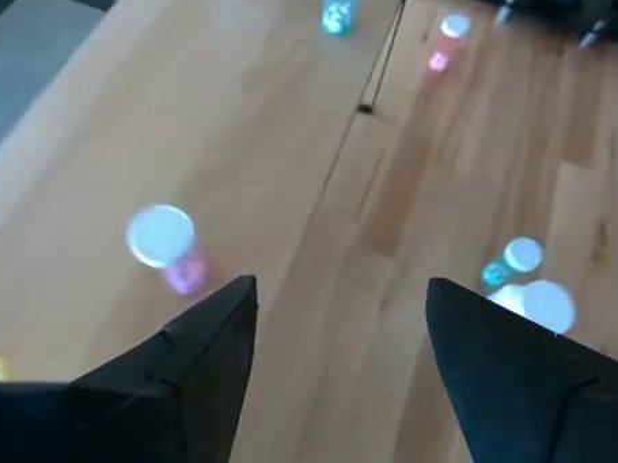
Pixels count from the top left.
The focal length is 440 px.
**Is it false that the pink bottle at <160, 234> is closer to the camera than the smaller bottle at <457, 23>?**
No.

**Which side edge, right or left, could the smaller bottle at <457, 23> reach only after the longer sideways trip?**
Left.

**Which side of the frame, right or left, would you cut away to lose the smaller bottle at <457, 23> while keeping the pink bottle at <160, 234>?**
Right.

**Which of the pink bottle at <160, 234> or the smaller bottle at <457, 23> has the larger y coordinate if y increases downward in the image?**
The pink bottle.

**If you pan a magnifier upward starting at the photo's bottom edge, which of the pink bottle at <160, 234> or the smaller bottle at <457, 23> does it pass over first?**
The pink bottle.

